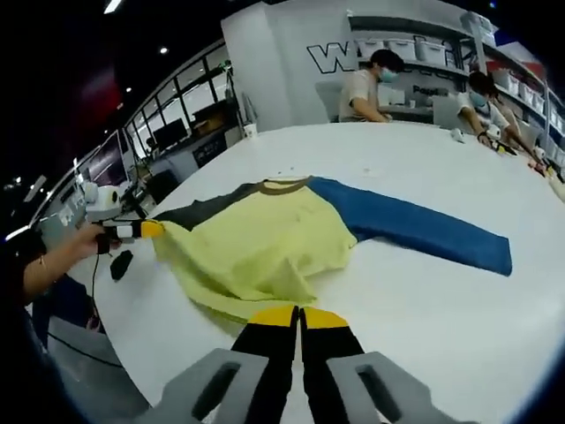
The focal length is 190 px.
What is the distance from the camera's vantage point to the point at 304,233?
0.30m

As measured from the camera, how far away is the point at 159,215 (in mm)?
513

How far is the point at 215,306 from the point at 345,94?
1.37 metres

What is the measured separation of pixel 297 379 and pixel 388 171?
45.0 cm

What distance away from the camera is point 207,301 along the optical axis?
0.756 ft

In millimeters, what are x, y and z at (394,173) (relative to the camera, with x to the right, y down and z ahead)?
(244, -117, 392)

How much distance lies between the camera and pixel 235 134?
236.0cm

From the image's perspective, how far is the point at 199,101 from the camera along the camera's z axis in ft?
10.05

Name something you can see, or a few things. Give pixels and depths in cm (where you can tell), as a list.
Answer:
- table (459, 309)
- blue sleeve (424, 233): 23.6 cm

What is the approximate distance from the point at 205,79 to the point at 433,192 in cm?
428.7

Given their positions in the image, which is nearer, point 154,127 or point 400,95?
point 400,95

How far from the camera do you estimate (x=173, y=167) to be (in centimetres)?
212.7

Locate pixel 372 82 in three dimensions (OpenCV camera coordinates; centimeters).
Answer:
(53.5, -93.1, 90.2)

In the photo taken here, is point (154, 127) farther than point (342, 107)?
Yes

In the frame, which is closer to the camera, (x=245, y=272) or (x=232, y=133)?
(x=245, y=272)

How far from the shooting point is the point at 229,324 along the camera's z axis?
209mm

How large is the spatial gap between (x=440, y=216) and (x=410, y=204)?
0.06 meters

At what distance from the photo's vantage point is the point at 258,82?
6.601 ft
